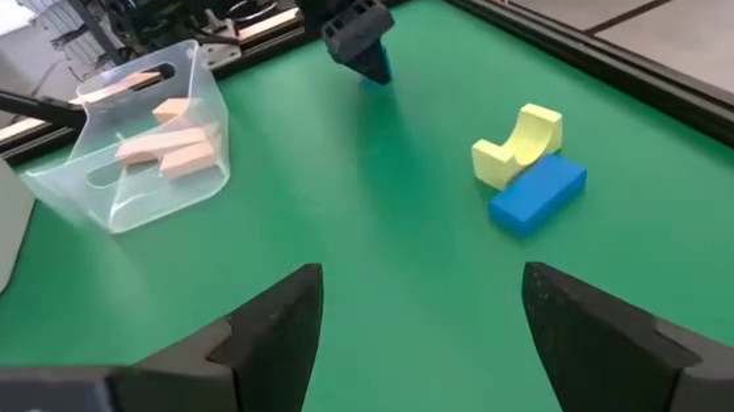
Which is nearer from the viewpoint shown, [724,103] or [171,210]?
[724,103]

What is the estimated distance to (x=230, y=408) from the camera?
0.055m

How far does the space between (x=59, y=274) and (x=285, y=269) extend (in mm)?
216

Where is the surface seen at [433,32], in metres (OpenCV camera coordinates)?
(0.080, -0.206, 0.500)

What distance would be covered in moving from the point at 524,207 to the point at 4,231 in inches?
17.64

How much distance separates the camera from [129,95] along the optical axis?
0.477 m

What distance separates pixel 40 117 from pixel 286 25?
0.331 m

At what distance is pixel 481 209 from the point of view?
28.3 centimetres

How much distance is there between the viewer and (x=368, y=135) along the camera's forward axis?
38.4 cm

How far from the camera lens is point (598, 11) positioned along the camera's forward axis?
2.040 m

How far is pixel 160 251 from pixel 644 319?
1.153ft

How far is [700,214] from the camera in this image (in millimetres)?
233

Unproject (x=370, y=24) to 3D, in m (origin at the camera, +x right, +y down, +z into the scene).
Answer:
(0.003, -0.141, 0.328)

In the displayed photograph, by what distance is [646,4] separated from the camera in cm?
196.5

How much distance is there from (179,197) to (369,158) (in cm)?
17.3

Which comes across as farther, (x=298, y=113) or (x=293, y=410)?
(x=298, y=113)

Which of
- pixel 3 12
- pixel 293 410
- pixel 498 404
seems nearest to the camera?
pixel 293 410

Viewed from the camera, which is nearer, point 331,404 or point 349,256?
point 331,404

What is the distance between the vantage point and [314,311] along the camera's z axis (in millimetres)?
93

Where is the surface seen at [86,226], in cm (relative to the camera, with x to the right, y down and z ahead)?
(-26.6, 1.9, 40.7)

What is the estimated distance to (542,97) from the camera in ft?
1.151

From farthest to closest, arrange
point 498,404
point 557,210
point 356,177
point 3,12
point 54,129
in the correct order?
1. point 3,12
2. point 54,129
3. point 356,177
4. point 557,210
5. point 498,404

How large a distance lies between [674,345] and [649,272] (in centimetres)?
18.8
